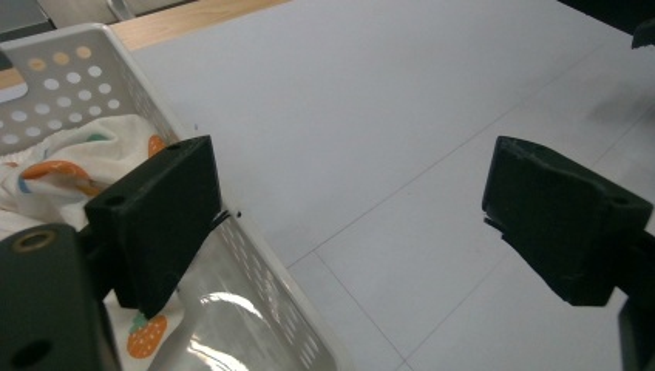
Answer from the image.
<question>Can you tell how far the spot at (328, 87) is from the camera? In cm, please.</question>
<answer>34.6 cm.</answer>
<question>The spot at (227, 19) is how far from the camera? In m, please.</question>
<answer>0.444 m.</answer>
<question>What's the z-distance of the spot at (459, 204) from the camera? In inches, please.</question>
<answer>10.9 in.</answer>
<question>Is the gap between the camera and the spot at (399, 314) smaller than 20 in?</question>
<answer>Yes.</answer>
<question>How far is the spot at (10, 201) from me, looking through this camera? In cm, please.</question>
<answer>21.1 cm.</answer>
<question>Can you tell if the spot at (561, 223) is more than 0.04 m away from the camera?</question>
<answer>Yes.</answer>
